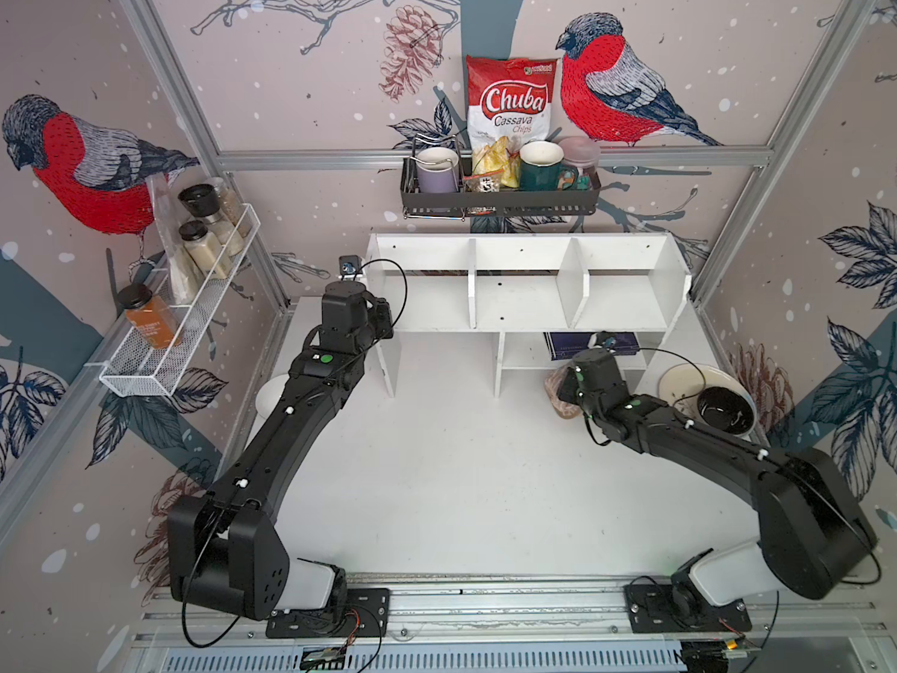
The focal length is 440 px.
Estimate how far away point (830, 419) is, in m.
0.832
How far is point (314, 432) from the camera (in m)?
0.529
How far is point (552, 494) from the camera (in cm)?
88.4
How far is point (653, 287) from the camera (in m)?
0.901
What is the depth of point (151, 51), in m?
0.772
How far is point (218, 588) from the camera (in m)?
0.423
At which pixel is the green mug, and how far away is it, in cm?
(540, 164), 80.9 cm
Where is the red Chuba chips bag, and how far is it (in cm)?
(509, 99), 79.6 cm
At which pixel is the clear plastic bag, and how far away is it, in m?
(167, 212), 0.730 m
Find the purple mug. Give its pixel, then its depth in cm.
(437, 172), 81.9 cm
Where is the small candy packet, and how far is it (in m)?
(489, 182), 0.859 m
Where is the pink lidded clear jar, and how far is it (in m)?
(582, 153), 0.863 m
